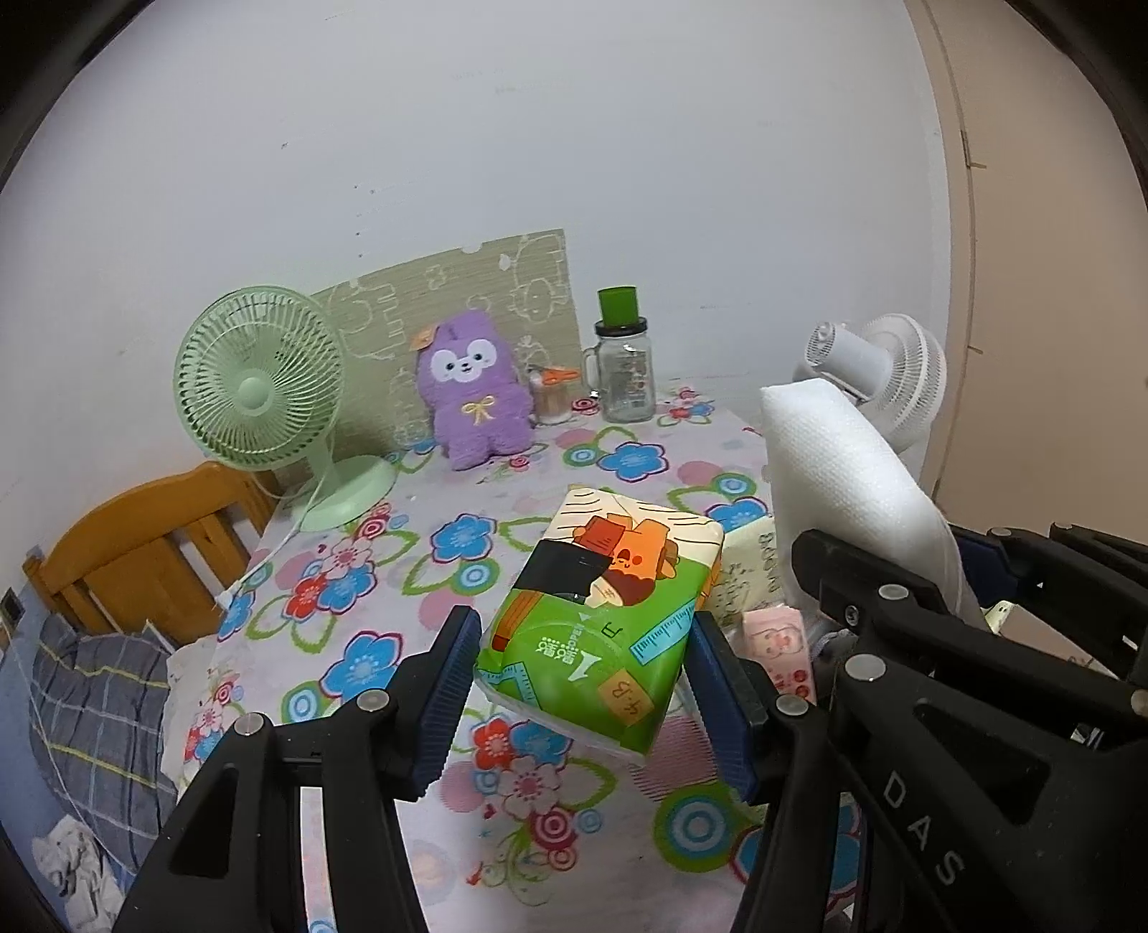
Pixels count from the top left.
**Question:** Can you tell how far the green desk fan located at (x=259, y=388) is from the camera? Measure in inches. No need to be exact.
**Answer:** 14 in

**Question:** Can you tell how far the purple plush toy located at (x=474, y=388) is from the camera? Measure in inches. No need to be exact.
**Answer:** 22 in

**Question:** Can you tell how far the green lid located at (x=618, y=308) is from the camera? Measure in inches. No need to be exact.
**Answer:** 21 in

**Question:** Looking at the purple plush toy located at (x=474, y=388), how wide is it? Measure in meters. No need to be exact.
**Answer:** 0.13 m

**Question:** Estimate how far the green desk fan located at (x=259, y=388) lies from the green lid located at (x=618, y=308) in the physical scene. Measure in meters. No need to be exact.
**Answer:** 0.45 m

